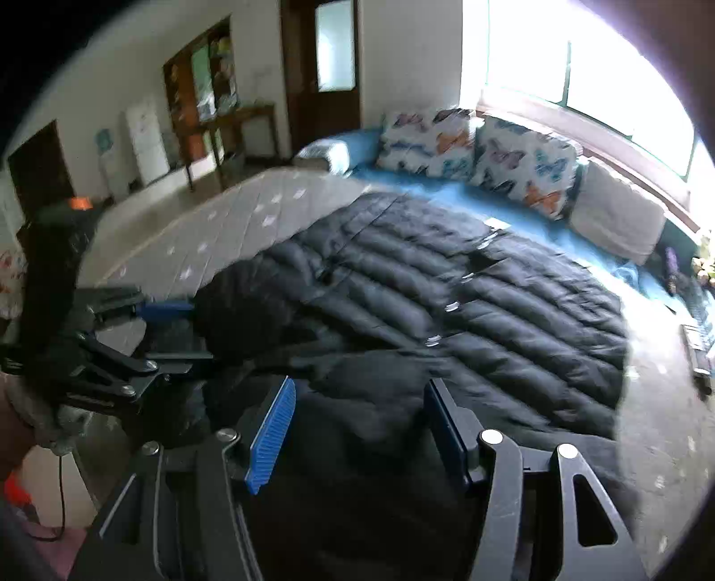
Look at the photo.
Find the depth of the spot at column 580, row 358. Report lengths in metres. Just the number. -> 0.193
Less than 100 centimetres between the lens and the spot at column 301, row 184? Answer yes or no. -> Yes.
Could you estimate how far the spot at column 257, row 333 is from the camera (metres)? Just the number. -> 0.206
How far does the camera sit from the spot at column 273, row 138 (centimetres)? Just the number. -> 222.0
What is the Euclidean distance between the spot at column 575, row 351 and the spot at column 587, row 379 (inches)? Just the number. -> 1.3
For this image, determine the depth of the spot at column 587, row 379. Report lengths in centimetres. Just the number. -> 17.8
